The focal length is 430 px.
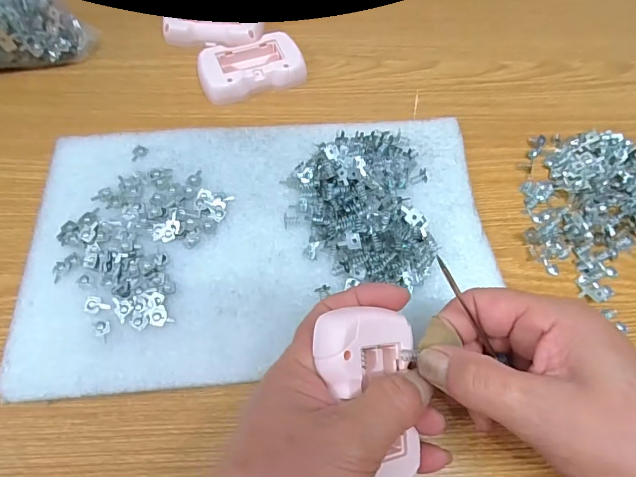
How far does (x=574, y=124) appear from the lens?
1.196ft

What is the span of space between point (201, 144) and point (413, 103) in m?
0.179

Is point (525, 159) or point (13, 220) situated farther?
point (525, 159)

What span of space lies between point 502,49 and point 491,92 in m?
0.059

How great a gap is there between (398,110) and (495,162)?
0.089m

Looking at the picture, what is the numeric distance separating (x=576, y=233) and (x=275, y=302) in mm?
221

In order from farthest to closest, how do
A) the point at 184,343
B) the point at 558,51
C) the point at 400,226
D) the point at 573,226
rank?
the point at 558,51 > the point at 573,226 > the point at 400,226 > the point at 184,343

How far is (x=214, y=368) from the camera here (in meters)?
0.249

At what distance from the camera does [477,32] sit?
412mm

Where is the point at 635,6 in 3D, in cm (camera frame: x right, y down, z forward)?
(32.7, -23.9, 44.2)

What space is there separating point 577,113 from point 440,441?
11.82 inches

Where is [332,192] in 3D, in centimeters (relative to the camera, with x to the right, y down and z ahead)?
(1.0, -3.1, 29.1)

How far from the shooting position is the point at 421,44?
398 millimetres

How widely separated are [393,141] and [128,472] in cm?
27.1

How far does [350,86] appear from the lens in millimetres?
369

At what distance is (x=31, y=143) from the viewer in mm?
329

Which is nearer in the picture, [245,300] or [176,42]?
[245,300]

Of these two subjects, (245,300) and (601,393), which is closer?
(601,393)

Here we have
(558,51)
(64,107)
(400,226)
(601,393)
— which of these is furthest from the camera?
(558,51)

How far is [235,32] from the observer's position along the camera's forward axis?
37.5 centimetres

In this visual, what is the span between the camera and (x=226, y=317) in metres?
0.264

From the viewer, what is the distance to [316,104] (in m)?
0.360

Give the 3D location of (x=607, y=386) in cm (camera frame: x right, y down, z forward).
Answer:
(11.3, 5.8, 16.7)
